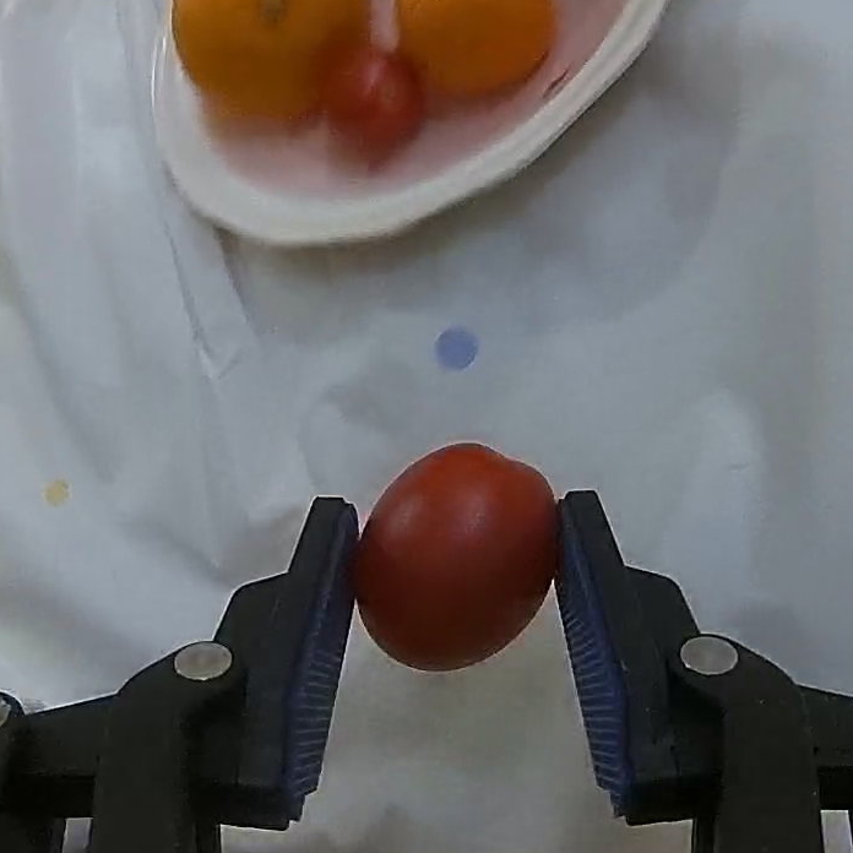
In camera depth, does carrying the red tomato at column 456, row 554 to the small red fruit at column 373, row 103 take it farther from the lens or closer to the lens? farther
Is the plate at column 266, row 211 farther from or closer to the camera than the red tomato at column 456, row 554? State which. farther
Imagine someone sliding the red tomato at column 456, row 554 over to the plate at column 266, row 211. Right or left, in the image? left
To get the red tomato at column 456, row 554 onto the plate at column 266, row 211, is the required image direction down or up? up
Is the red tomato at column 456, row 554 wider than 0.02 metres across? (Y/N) Y
